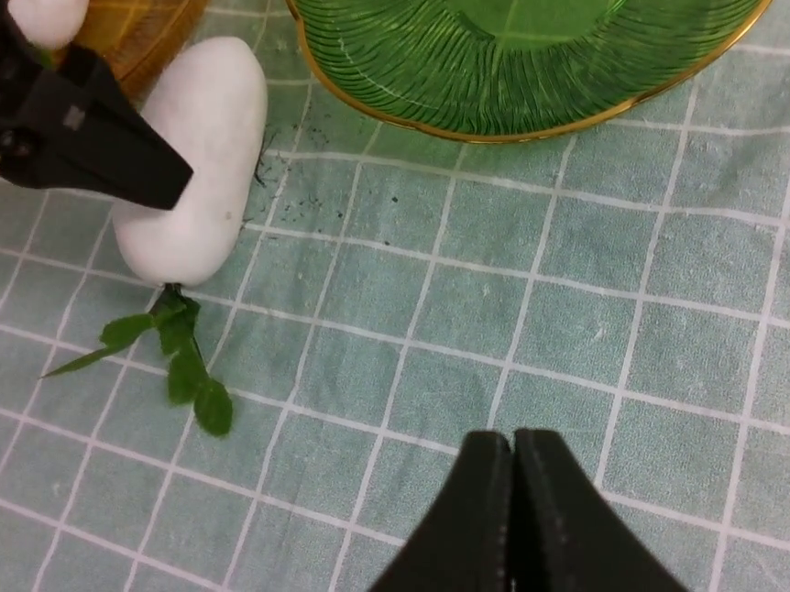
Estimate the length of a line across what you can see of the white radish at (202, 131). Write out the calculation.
Actual size ≈ 12.7 cm
Endpoints: (157, 283), (230, 37)
Size in pixels = √((230 - 157)² + (283 - 37)²) = 257 px
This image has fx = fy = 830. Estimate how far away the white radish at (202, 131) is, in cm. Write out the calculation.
Distance = focal length · actual size / size in pixels = 830 · 12.7 / 257 = 41.0 cm
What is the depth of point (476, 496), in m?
0.094
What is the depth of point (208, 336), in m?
0.397
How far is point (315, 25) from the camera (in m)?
0.410
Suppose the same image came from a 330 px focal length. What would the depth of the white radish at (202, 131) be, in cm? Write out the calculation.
Distance = focal length · actual size / size in pixels = 330 · 12.7 / 257 = 16.3 cm
